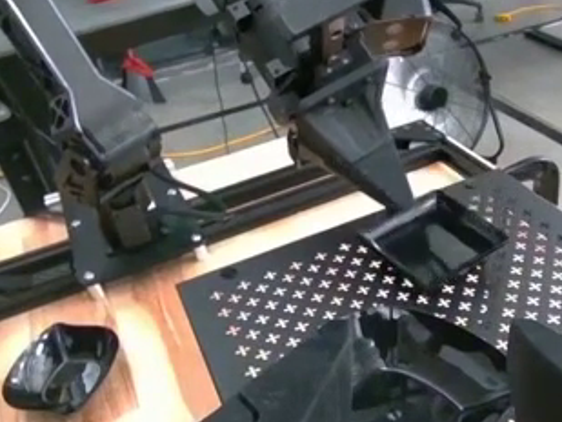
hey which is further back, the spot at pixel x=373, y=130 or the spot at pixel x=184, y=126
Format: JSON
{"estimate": "spot at pixel x=184, y=126"}
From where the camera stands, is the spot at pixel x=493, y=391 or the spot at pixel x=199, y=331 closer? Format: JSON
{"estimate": "spot at pixel x=493, y=391"}
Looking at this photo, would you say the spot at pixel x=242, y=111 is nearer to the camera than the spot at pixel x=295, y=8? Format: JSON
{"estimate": false}
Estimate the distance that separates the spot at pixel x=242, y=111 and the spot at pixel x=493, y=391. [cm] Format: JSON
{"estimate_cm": 300.3}
